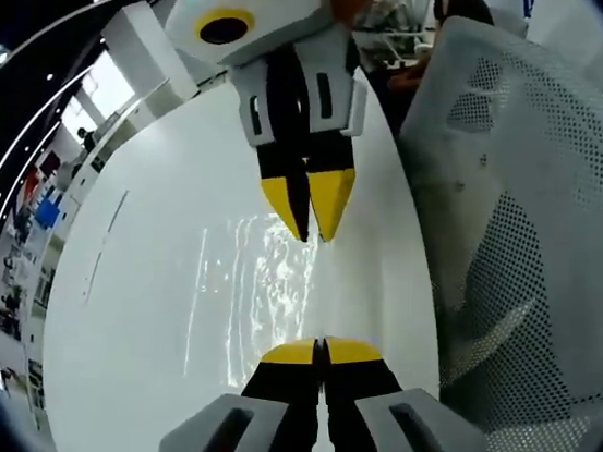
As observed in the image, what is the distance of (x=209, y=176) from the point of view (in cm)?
32.6

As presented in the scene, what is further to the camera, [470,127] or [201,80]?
[201,80]

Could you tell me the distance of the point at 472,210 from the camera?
153 mm

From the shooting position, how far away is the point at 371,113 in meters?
0.289

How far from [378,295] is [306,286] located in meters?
0.059

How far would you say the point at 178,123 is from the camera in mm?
572

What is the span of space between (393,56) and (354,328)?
172.3cm

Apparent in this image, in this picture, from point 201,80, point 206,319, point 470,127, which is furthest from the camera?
point 201,80

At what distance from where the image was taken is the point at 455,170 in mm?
174

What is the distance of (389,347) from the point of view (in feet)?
0.457

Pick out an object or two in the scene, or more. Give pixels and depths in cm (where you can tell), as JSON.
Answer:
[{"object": "clear resealable bag", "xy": [261, 285]}, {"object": "mesh chair", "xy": [528, 242]}, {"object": "white desk", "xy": [124, 296], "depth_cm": 26.0}]

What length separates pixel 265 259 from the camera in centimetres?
21.5

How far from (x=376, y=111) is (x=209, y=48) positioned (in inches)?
10.33

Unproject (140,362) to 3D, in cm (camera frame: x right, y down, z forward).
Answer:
(-20.2, 16.3, 19.4)

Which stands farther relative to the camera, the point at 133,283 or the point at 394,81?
the point at 394,81

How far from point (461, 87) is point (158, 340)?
1.327 ft

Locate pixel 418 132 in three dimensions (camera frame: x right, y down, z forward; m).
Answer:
(0.128, -0.106, 0.218)

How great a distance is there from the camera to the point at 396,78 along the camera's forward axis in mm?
785
